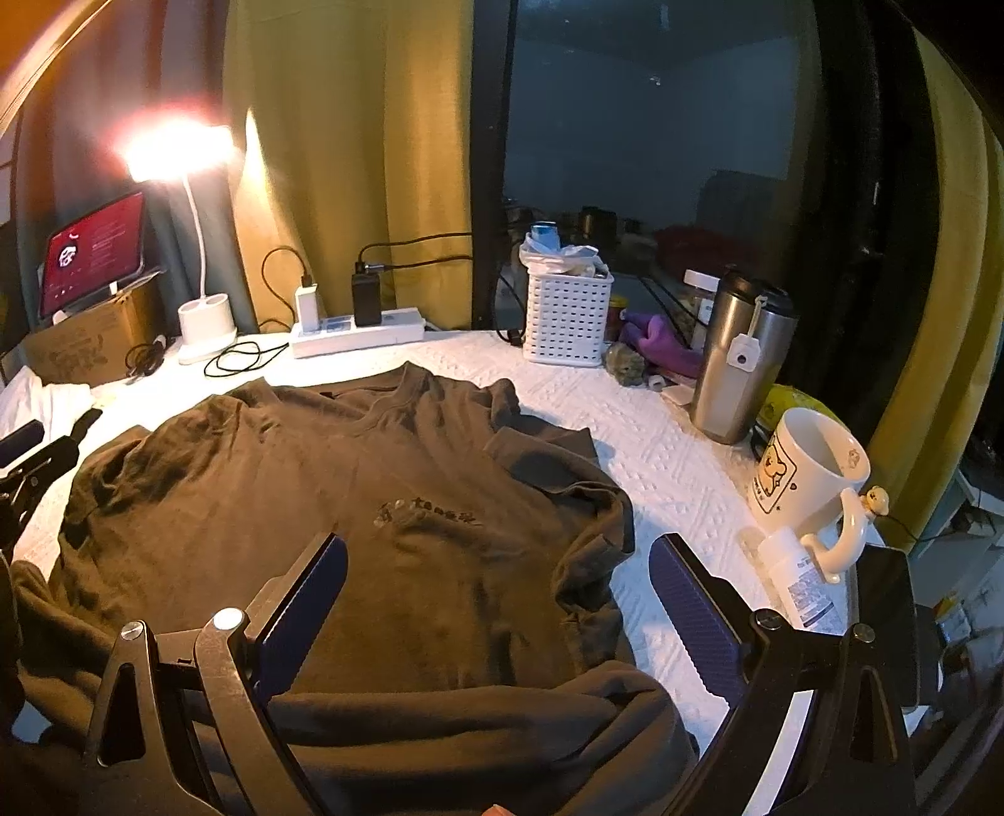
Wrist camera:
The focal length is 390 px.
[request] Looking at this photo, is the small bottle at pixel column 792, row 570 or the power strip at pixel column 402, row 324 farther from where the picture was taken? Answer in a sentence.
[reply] Out of the small bottle at pixel column 792, row 570 and the power strip at pixel column 402, row 324, the one further from the camera is the power strip.
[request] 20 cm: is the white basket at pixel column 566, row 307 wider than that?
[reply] no
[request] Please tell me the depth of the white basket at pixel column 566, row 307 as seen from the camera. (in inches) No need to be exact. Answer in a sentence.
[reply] The white basket at pixel column 566, row 307 sits 17 in from the camera.
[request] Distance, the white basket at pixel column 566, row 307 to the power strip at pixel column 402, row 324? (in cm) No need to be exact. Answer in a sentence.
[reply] distance from the white basket at pixel column 566, row 307 to the power strip at pixel column 402, row 324 is roughly 22 cm
